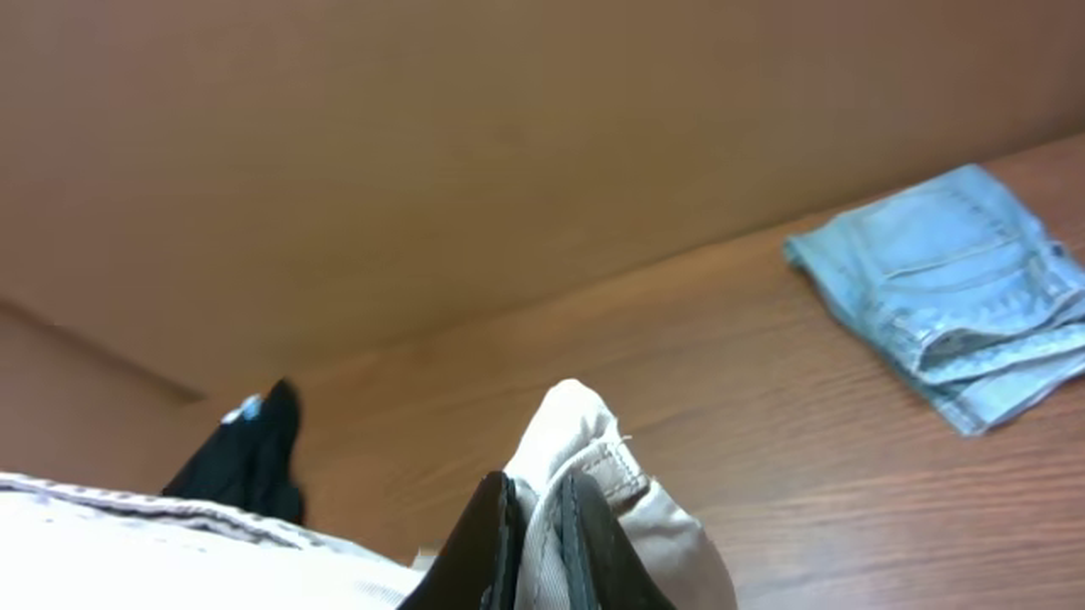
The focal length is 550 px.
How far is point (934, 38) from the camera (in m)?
0.58
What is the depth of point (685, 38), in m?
0.57
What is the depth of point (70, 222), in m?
0.71
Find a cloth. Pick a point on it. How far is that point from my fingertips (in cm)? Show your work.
Where the fingertips would meet: at (536, 504), depth ≈ 9.5 cm
Cloth: at (946, 278), depth ≈ 55.9 cm
Forward = object depth - fingertip depth = 55.9 - 9.5 = 46.4 cm
Right of the fingertips ≈ 42.0 cm
Down from the fingertips ≈ -5.9 cm
Total distance = sqrt(forward^2 + right^2 + down^2) = sqrt(46.4^2 + 42.0^2 + (-5.9)^2) = 62.9 cm
